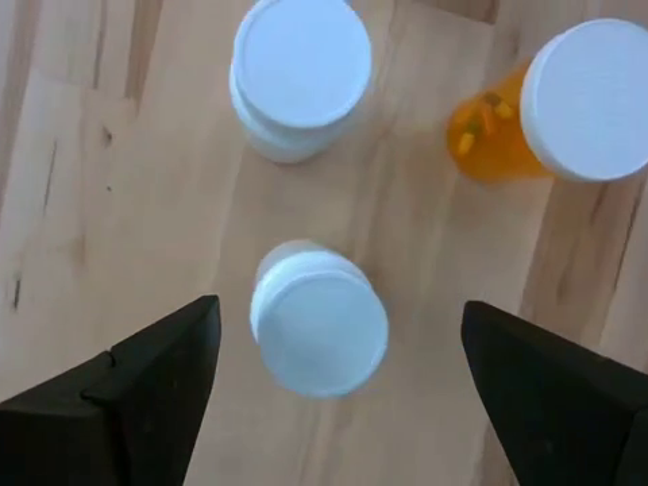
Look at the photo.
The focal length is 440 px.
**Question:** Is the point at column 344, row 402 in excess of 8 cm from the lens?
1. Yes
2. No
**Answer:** 1.

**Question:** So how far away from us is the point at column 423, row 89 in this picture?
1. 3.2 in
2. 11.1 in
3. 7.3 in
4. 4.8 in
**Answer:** 3.

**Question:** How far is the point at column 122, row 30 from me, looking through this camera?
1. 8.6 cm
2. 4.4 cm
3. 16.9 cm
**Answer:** 3.

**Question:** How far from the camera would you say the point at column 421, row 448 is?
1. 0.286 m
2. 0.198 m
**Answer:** 2.

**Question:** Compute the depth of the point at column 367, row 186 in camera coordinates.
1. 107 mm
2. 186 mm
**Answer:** 2.

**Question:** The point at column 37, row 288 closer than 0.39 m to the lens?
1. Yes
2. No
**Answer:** 1.

